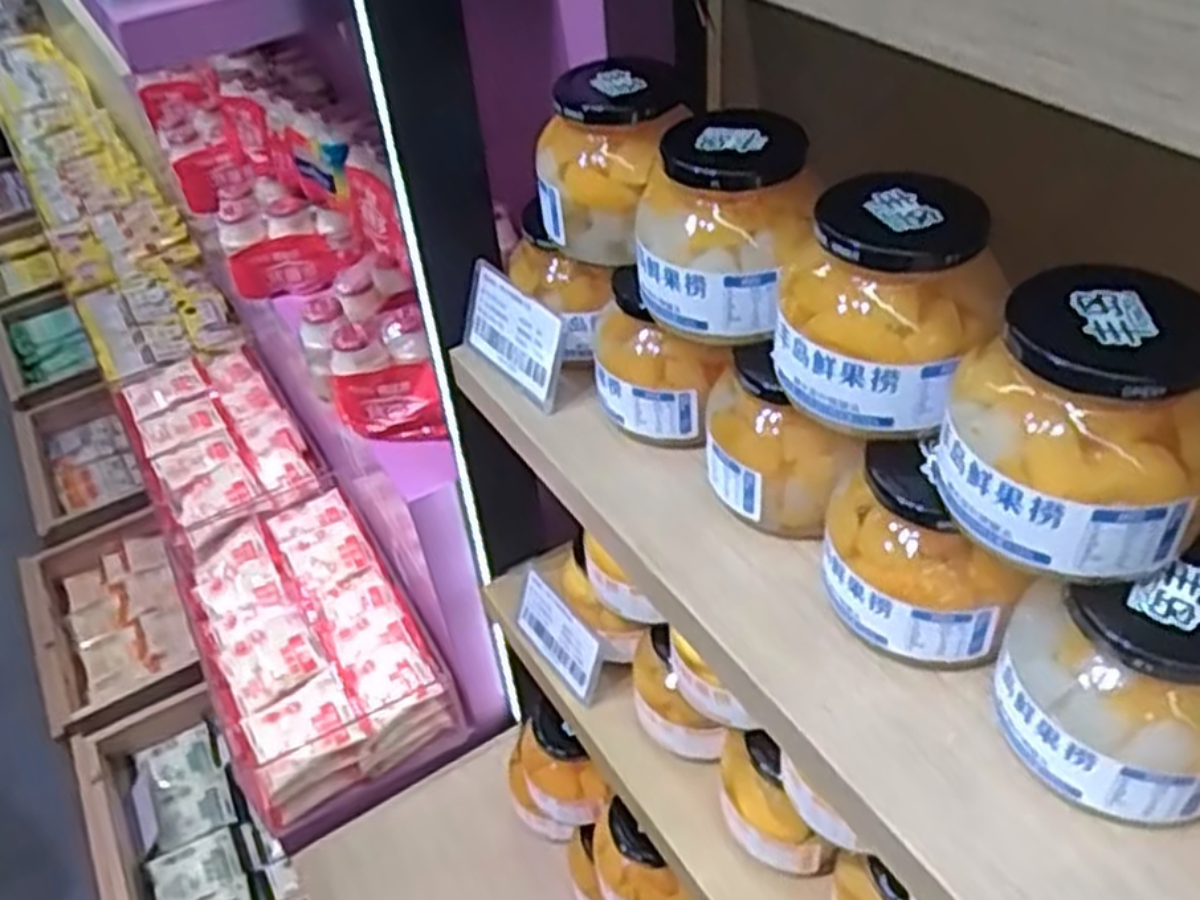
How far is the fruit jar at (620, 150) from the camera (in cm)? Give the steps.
Edge pixels: (641, 57), (564, 254)
Actual size ≈ 11.1 cm
Apparent size = sqrt((641 - 564)^2 + (254 - 57)^2) = 212 px
Focal length ≈ 990 px
Depth = focal length * actual size / apparent size = 990 * 11.1 / 212 = 51.8 cm
